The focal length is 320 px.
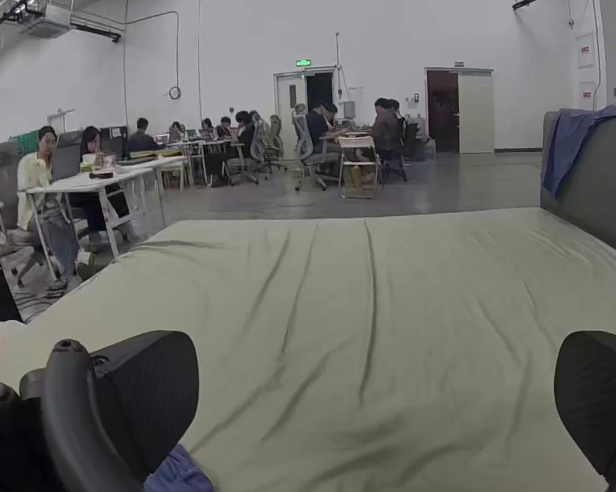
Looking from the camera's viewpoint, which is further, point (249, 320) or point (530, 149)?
point (530, 149)

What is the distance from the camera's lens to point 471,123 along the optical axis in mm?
6373

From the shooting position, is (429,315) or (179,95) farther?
(179,95)

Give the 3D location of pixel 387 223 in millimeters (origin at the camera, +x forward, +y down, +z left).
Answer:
(1430, -101, -363)

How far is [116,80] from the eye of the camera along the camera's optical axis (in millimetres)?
7312

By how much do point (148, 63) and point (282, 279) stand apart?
346.31 inches

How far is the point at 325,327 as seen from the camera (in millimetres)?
775

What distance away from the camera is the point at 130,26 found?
6652mm

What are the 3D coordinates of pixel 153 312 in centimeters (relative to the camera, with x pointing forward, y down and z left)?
(88.5, 21.0, 46.1)

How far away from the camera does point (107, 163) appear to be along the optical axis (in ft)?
7.200

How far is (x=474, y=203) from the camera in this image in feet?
10.925

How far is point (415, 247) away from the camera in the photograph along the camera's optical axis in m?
1.142

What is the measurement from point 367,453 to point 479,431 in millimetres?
186

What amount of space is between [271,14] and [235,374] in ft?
25.917

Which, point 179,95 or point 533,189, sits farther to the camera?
point 179,95

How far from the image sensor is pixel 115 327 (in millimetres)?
814

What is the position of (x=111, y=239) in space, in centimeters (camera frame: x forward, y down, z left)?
(169.7, 2.1, 117.5)

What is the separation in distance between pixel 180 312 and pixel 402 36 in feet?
24.271

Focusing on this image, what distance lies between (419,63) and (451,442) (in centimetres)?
751.5

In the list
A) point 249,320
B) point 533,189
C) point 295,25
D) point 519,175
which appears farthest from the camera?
point 295,25

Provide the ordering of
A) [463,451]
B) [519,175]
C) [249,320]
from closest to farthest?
1. [463,451]
2. [249,320]
3. [519,175]

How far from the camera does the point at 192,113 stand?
7353 mm

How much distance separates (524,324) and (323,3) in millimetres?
7768
